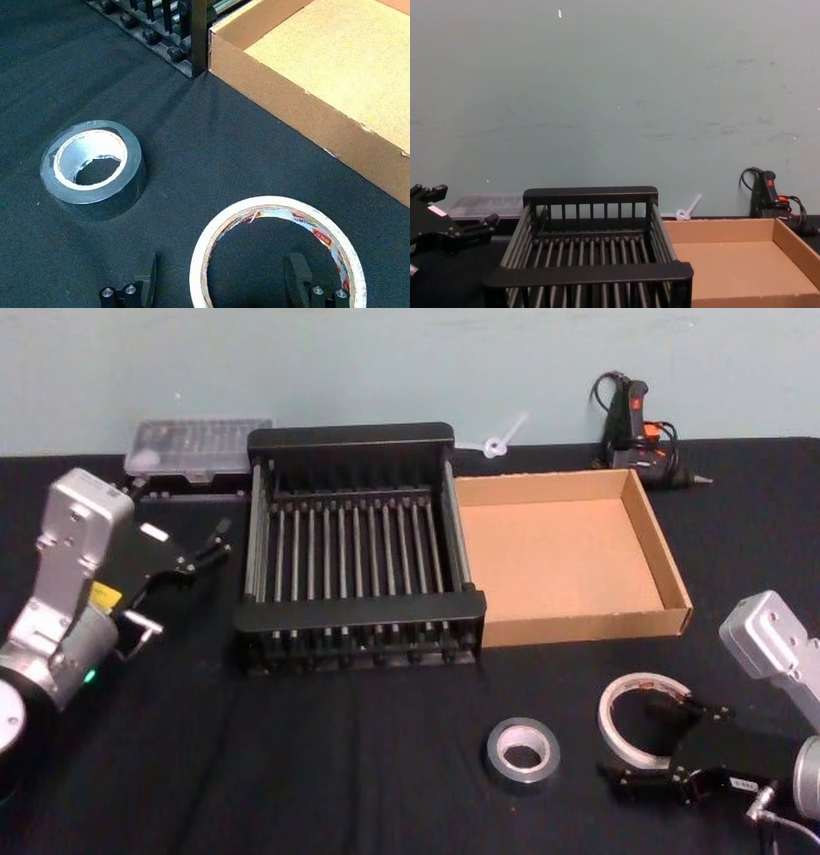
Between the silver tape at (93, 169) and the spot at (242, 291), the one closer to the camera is the spot at (242, 291).
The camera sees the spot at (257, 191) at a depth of 20.6 cm.
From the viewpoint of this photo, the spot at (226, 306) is 16.8 cm away.
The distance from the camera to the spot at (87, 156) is 21.4 cm.
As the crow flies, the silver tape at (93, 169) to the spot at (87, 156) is 0.9 cm.
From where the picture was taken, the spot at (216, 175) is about 21.4 cm away.
